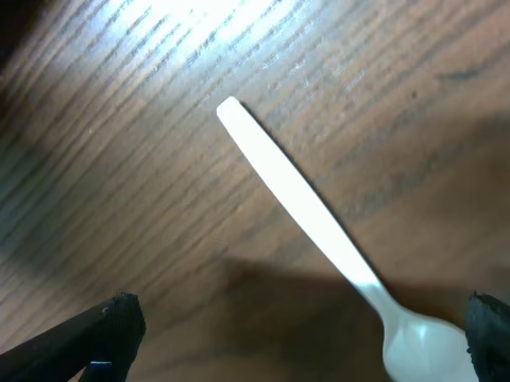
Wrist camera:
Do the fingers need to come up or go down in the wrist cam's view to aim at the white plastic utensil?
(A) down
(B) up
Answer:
A
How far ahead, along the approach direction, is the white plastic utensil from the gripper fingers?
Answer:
2.8 cm
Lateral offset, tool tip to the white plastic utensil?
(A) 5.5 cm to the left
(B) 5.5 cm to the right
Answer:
B
